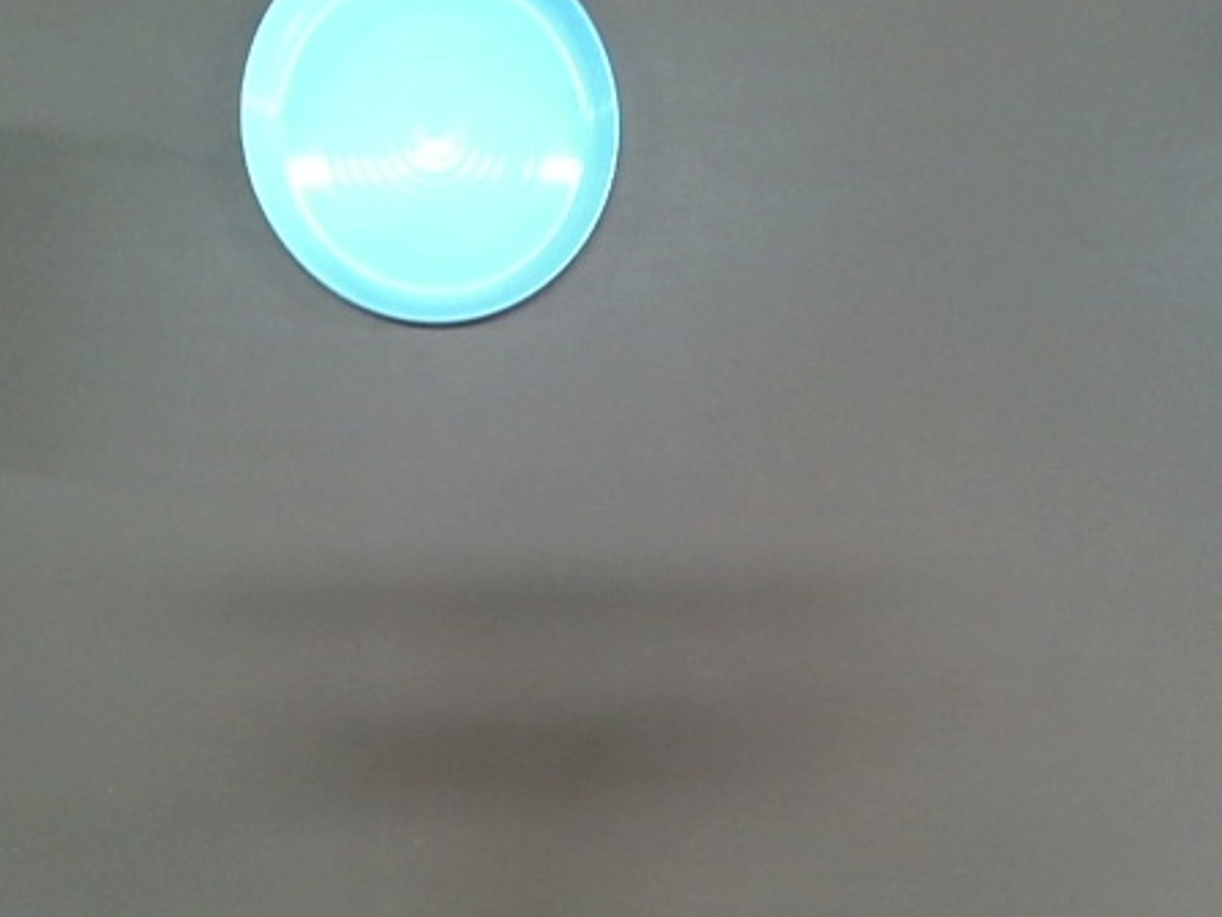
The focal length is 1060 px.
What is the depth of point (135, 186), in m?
0.53
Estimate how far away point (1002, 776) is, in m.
0.63
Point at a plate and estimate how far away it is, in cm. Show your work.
Pixel: (426, 85)
Opposite edges: (244, 136), (617, 136)
Apparent size = 617 − 244 = 373 px
Real size ≈ 18.4 cm
Depth = focal length × real size ÷ apparent size = 1060 × 18.4 ÷ 373 = 52.3 cm
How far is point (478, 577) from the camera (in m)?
0.58
